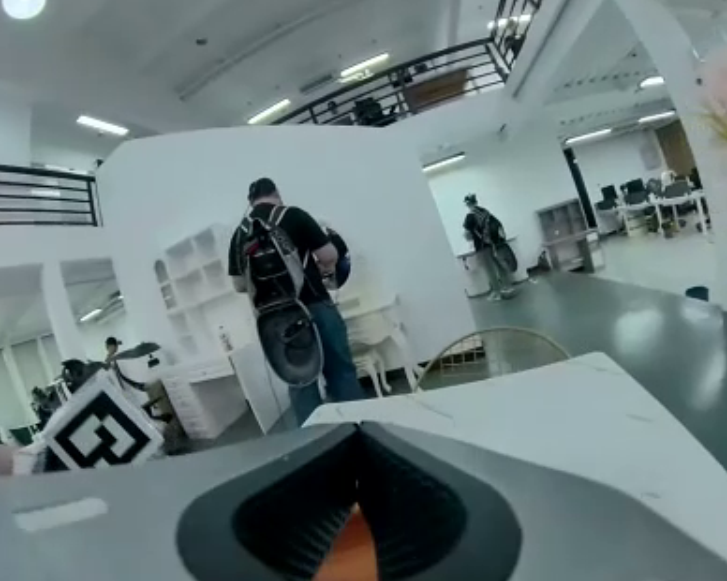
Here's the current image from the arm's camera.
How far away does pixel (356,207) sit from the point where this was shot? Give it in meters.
About 2.30 m
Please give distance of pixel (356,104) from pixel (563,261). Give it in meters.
About 4.14 m
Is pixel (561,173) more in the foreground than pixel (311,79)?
Yes
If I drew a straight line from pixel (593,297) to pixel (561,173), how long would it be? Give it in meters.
About 2.58 m
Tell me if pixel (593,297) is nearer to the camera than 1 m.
No
